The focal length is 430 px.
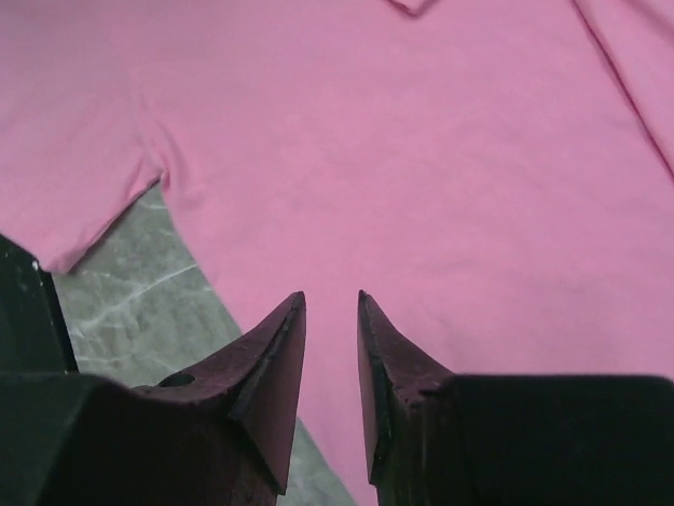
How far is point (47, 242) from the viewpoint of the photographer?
29.2 cm

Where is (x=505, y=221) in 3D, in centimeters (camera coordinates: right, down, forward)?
(11.1, -2.1, 27.8)

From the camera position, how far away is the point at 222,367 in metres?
0.084

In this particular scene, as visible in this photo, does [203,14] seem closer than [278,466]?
No

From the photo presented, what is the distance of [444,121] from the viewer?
28.0 centimetres

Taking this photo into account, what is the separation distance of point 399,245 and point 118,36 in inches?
9.61

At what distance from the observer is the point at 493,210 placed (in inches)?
10.95

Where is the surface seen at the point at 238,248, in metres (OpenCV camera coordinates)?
(-0.067, -0.003, 0.291)

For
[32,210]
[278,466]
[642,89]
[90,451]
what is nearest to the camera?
[90,451]

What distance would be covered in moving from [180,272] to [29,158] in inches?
5.31

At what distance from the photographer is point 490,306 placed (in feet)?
0.916

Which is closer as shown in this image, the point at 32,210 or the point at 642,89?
the point at 642,89

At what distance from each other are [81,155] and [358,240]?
0.665ft

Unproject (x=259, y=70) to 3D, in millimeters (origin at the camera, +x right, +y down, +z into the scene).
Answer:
(-53, -125, 289)

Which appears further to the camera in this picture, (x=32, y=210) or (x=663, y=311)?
(x=32, y=210)

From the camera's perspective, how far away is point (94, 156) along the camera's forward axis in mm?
297

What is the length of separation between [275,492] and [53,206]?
0.282 m

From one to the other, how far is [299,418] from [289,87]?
225mm

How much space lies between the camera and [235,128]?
0.953 ft

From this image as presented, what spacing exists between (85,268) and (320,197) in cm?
17.3

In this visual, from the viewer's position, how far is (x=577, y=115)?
273mm

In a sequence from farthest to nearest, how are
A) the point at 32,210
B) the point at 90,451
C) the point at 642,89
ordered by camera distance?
the point at 32,210
the point at 642,89
the point at 90,451

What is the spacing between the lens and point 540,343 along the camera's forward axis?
0.277 metres
